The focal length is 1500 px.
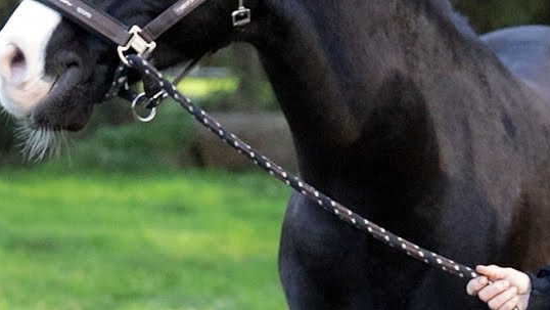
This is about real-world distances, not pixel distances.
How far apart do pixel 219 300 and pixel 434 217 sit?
19.2 ft

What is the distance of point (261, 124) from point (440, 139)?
43.9 ft

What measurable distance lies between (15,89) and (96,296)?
6.61m

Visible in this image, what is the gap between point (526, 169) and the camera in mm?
3762

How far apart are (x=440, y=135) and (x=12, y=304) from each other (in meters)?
6.04

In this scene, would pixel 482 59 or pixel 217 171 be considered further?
pixel 217 171

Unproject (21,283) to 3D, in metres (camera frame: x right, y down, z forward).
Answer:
(-1.61, 0.82, 9.81)

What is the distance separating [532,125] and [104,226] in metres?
8.77

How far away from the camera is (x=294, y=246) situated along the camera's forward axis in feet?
11.8

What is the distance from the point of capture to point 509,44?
542cm

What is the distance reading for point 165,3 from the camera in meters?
3.11

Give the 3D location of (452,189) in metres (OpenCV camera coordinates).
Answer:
(0.41, 0.08, 3.49)

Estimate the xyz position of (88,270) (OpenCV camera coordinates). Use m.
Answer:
(-1.26, 0.78, 10.40)

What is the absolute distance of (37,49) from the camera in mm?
2966

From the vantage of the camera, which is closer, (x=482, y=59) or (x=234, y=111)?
(x=482, y=59)

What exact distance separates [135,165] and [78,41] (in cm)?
1501

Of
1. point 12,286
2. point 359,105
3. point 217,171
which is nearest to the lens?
point 359,105

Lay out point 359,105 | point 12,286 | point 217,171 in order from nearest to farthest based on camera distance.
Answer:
point 359,105 → point 12,286 → point 217,171

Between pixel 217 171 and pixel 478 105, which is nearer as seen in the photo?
pixel 478 105

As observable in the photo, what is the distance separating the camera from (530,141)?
3.84 metres

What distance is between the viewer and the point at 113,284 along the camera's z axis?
983 centimetres

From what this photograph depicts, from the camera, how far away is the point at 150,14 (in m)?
3.10

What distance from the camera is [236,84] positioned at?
2052 centimetres
